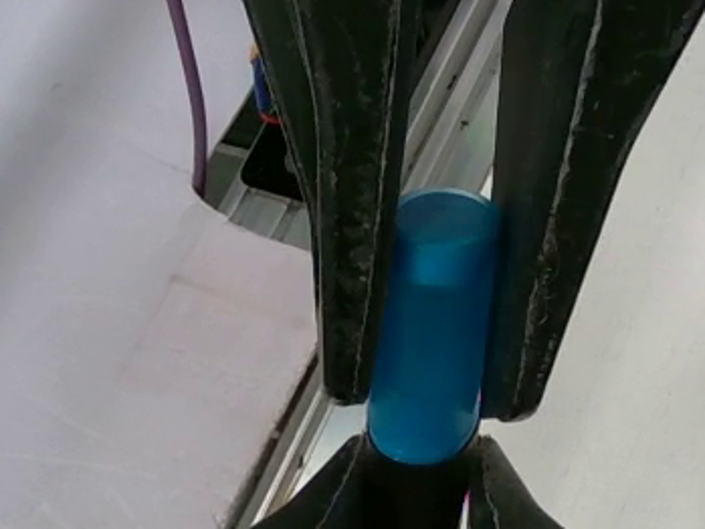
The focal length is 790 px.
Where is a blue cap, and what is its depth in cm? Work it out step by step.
Location: (427, 378)
Edge pixels: (417, 462), (448, 191)
Apparent size = sqrt((448 - 417)^2 + (462 - 191)^2) = 273 px
Real size ≈ 3.8 cm
Distance from the camera = focal length * real size / apparent size = 790 * 3.8 / 273 = 11.0 cm
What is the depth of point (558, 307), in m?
0.103
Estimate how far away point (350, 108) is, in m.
0.086
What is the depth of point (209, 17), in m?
0.487
